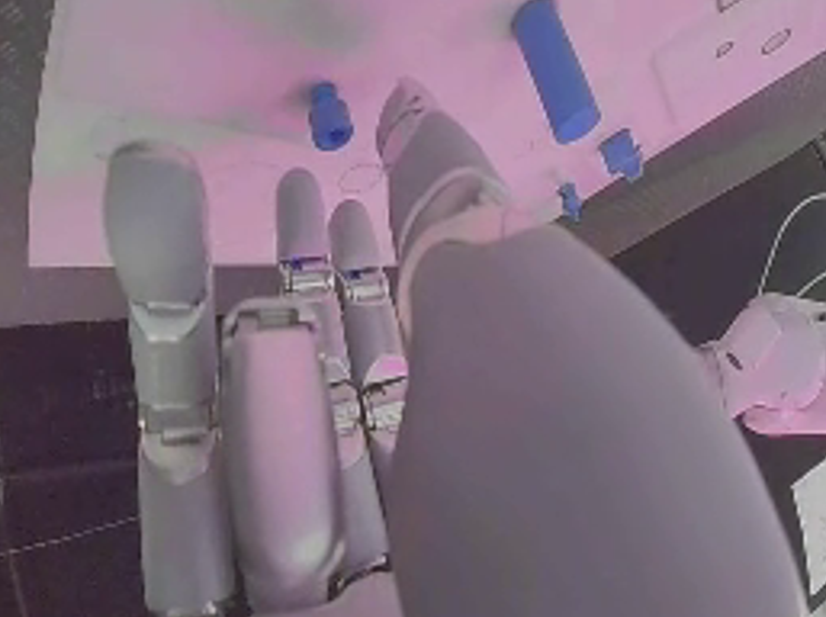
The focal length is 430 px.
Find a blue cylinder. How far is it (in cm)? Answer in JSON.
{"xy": [551, 62], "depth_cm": 12.9}
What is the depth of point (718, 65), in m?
0.231
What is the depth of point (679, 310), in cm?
82.1
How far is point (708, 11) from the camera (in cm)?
17.7
